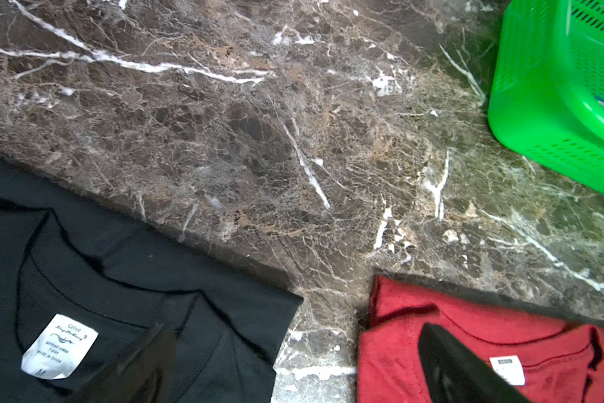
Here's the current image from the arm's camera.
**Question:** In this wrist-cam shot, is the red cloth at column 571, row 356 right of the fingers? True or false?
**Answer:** true

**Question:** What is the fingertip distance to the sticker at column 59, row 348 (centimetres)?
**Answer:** The gap is 17.2 centimetres.

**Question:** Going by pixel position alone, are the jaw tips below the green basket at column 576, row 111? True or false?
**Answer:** True.

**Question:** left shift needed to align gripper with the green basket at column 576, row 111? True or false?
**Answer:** false

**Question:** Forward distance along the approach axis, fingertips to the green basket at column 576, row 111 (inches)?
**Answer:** 4.9 inches.

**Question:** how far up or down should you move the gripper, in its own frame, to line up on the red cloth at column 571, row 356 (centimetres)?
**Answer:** Move the gripper 13.0 centimetres down.

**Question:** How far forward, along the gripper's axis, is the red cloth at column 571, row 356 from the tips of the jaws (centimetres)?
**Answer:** About 7.3 centimetres, forward only.

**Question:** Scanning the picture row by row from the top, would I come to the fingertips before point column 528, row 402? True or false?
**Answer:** True.

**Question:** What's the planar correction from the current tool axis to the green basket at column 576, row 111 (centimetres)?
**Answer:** It's 20.3 centimetres right and 5.4 centimetres up.

